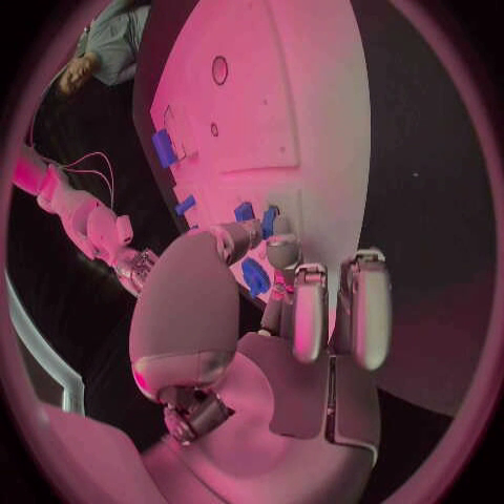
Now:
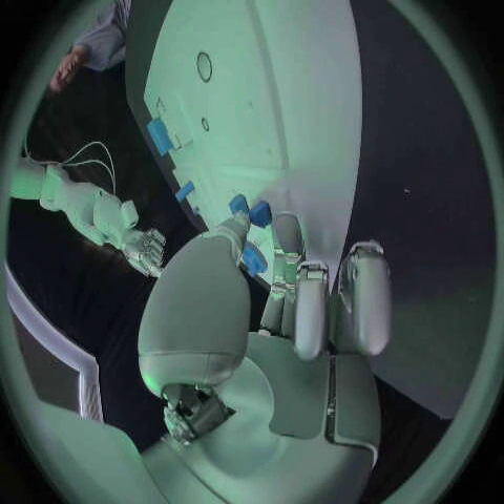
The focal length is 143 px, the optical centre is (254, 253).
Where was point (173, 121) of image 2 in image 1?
[181, 128]
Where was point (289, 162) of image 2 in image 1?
[301, 161]
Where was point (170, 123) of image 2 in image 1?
[177, 130]
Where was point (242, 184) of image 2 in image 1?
[248, 190]
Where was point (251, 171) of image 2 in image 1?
[260, 175]
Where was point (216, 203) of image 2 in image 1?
[218, 217]
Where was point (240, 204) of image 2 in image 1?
[246, 211]
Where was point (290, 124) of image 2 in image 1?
[303, 122]
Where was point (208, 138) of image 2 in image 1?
[216, 143]
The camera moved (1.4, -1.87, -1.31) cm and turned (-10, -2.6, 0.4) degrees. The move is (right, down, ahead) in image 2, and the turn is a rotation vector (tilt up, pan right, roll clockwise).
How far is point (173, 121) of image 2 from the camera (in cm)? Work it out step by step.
In image 1: (181, 128)
Lens distortion: too large to triangulate
Estimated depth: about 14.7 cm
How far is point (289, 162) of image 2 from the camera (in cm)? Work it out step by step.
In image 1: (301, 161)
Lens distortion: too large to triangulate
Estimated depth: about 9.9 cm
